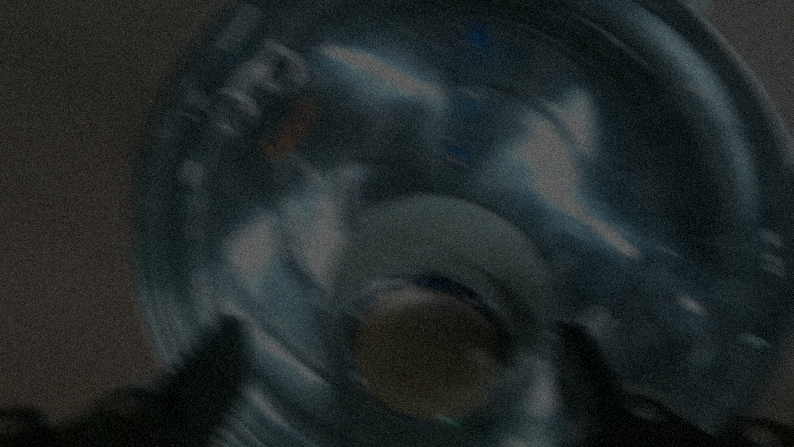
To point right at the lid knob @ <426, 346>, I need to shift 0.8 cm to the right and 1.7 cm up.
